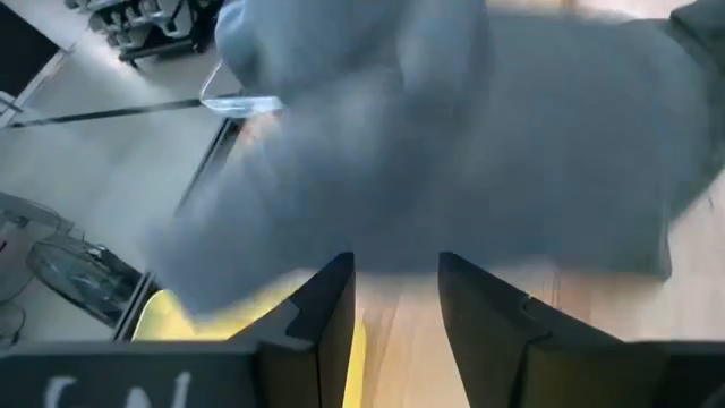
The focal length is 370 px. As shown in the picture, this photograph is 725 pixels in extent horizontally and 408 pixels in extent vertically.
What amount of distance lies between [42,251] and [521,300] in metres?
1.54

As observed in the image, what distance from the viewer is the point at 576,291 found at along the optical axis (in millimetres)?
248

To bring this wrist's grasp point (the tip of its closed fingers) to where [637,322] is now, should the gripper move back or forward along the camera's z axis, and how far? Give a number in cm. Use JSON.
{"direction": "forward", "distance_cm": 11.7}

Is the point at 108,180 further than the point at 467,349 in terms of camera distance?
Yes

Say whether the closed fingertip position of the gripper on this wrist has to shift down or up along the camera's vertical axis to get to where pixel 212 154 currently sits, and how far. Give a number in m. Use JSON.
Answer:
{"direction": "up", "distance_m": 0.087}

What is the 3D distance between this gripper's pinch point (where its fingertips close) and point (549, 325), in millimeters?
52

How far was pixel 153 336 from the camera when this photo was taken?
1.031ft

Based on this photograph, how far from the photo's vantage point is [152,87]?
2.85 meters

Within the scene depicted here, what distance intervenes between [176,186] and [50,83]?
3.25 meters

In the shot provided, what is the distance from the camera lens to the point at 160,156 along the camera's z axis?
7.562 feet

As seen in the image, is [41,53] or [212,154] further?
[41,53]

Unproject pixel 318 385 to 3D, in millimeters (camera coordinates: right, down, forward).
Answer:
(-8, 30, 61)

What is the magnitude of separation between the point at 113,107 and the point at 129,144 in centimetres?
70.4

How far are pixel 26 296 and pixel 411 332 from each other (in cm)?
274.4

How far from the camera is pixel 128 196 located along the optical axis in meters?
2.23

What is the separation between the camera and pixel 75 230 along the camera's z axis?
7.467 ft

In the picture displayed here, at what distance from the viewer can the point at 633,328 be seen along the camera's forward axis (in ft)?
0.74

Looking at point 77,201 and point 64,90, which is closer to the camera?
point 77,201

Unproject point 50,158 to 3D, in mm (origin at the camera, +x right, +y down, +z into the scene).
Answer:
(-2592, -408, 2983)

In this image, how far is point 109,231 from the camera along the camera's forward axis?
2123 mm

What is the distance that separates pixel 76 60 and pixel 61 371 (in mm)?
5295

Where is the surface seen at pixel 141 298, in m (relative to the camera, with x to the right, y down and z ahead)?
(-0.243, 0.098, 0.394)

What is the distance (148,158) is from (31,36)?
9.990ft

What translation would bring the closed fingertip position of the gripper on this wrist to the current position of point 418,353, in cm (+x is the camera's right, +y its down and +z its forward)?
(2.9, 8.8, 16.1)

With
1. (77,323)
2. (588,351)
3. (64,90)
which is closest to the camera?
(588,351)

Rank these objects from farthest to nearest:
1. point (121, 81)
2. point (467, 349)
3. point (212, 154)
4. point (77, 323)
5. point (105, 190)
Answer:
point (121, 81), point (105, 190), point (77, 323), point (212, 154), point (467, 349)

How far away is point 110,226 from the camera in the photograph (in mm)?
2144
